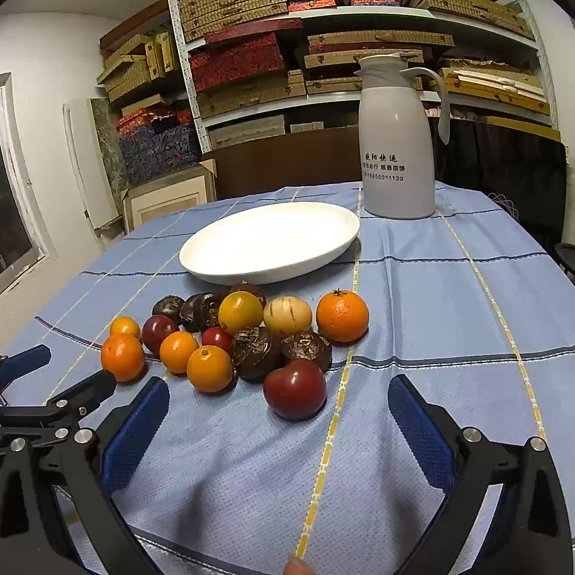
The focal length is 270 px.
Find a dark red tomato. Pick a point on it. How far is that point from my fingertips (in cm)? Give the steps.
Where the fingertips would meet: at (282, 376), depth ≈ 12.9 cm
Dark red tomato: at (295, 389), depth ≈ 15.8 cm
Forward = object depth - fingertip depth = 15.8 - 12.9 = 2.9 cm
Right of the fingertips ≈ 0.8 cm
Down from the fingertips ≈ 1.7 cm
Straight-line distance = sqrt(forward^2 + right^2 + down^2) = sqrt(2.9^2 + 0.8^2 + 1.7^2) = 3.5 cm
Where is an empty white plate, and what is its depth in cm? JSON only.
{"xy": [270, 241], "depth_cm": 41.6}
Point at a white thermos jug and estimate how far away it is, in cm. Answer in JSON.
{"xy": [398, 142], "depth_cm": 35.0}
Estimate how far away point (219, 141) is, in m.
1.193
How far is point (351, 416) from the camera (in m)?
0.166
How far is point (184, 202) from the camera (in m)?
1.290
